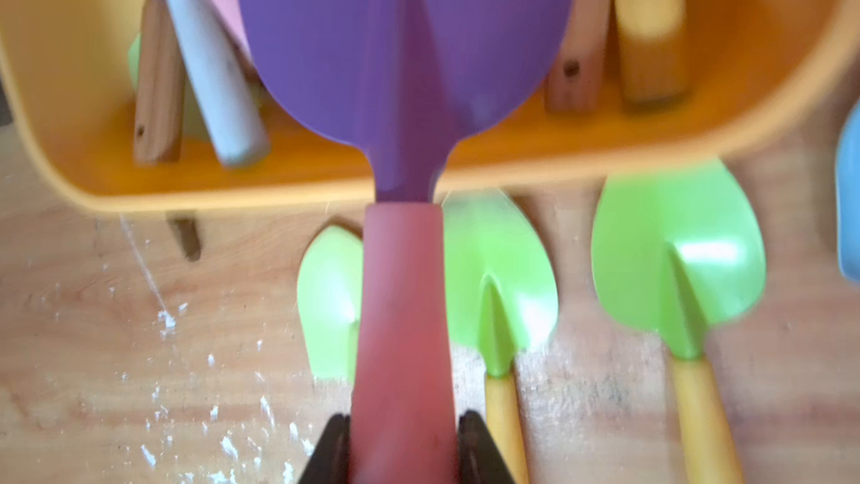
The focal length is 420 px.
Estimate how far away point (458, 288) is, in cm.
23.9
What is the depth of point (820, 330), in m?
0.191
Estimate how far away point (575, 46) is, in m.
0.171
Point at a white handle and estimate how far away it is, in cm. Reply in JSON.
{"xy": [238, 136], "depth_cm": 20.7}
